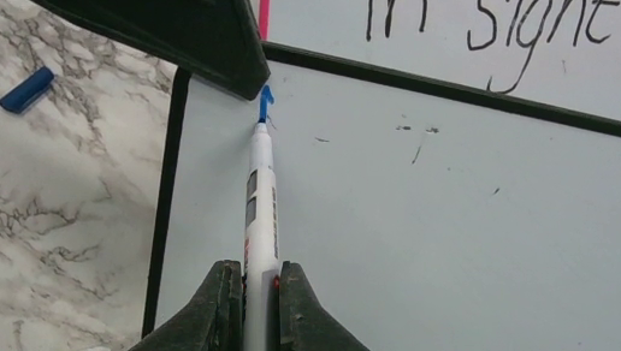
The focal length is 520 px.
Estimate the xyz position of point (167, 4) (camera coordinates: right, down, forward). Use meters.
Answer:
(-0.046, -0.055, 0.170)

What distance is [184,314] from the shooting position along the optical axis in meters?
0.099

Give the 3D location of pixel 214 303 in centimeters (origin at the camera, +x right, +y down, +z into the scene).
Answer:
(-2.0, 2.6, 10.5)

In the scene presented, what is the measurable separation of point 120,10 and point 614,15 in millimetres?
375

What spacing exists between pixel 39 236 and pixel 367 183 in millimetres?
221

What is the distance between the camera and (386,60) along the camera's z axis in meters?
0.373

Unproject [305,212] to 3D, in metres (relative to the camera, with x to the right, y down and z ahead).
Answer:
(-0.003, 0.016, 0.226)

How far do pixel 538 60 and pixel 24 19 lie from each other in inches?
15.16

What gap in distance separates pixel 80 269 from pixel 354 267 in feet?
0.595

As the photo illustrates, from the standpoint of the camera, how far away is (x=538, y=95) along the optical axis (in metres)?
0.413

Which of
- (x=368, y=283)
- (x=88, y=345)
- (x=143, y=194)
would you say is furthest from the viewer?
(x=143, y=194)

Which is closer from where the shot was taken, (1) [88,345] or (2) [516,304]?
(2) [516,304]

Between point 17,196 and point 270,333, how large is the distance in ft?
0.900

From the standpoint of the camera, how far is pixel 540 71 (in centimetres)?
40.5

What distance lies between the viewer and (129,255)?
33.0 cm

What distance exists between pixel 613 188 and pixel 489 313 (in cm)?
8.2

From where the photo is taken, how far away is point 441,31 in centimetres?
37.5

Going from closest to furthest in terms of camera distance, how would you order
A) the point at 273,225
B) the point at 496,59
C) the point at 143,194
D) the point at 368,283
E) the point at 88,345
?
the point at 273,225 → the point at 368,283 → the point at 88,345 → the point at 143,194 → the point at 496,59

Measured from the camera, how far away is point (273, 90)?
7.83 inches

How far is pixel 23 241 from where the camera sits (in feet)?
1.032

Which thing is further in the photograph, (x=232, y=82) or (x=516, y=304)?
(x=516, y=304)

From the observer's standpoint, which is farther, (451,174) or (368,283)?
(368,283)

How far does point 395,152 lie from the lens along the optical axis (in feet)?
0.707
